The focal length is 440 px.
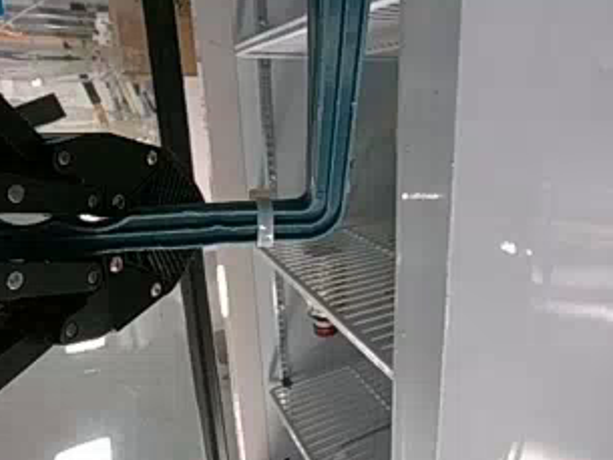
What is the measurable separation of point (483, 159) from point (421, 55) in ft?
0.177

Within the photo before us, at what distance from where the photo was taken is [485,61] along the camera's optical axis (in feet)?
0.586

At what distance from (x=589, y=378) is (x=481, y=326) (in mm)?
122

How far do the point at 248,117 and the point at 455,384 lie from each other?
531mm

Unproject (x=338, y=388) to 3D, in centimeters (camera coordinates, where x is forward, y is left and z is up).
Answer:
(78.2, -6.0, -28.8)

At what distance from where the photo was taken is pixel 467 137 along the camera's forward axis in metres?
0.184

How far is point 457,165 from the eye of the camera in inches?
7.29

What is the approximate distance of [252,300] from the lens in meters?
0.713

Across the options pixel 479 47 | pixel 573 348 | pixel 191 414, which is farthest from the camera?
pixel 191 414

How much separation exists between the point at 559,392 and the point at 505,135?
0.574ft

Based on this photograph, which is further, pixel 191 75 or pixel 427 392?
pixel 191 75

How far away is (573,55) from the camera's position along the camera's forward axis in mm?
199

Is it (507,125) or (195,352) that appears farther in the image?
(195,352)

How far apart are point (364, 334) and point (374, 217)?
391mm

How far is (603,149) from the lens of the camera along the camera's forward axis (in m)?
0.223

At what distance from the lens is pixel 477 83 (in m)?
0.180

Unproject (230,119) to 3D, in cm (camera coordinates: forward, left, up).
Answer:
(64.2, 10.9, 16.1)

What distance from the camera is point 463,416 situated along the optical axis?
22.7 centimetres

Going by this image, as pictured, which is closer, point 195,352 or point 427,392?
point 427,392

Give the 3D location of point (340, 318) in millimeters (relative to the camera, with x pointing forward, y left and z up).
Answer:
(438, -35, -89)

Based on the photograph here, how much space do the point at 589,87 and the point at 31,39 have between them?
64.7cm

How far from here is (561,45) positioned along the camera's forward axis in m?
0.194

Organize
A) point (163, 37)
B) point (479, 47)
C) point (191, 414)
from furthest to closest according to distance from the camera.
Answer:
point (191, 414)
point (163, 37)
point (479, 47)
